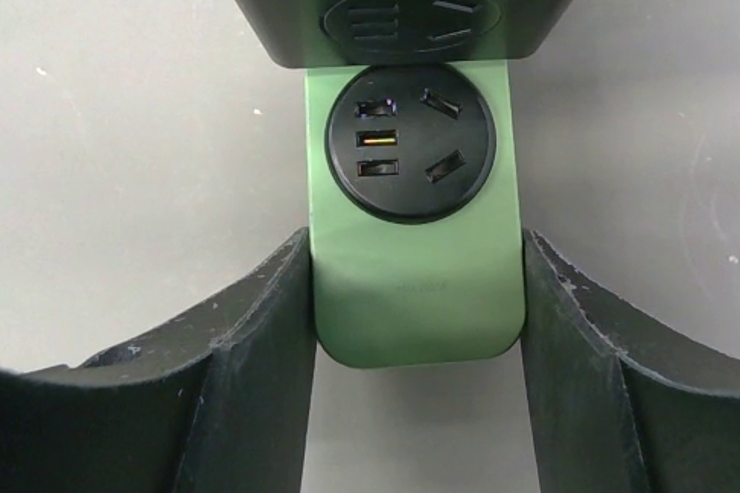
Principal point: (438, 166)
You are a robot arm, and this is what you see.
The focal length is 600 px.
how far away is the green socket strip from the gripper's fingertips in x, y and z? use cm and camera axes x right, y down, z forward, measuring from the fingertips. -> (-0.3, 0.7, -2.4)
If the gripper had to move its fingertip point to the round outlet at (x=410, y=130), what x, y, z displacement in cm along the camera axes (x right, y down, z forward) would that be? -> (-0.2, -2.8, -2.3)
